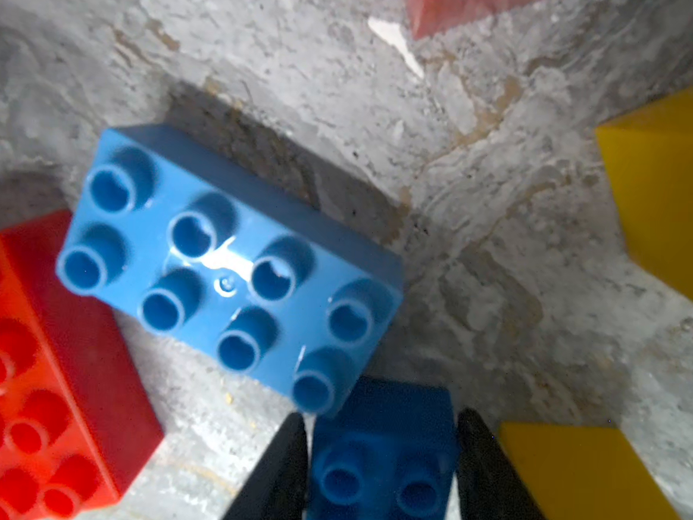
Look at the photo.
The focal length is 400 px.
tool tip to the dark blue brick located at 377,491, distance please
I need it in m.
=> about 0.01 m
